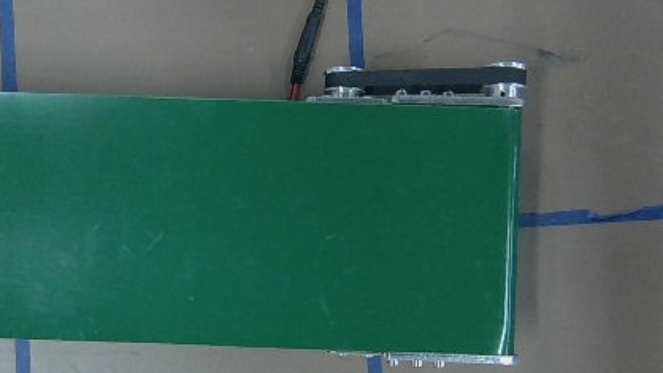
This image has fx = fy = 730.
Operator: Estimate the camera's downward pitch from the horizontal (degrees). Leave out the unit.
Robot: 84
